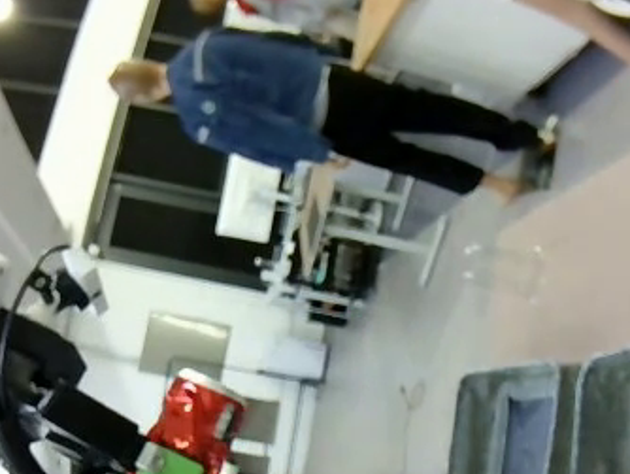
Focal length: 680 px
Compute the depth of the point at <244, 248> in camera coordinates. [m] 6.446 metres or so.
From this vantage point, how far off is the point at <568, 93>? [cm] It's about 291.0 centimetres away.
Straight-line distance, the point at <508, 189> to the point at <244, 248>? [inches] Straight line: 143.2 inches.
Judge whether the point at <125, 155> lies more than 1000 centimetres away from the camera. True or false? false
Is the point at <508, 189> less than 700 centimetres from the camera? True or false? true
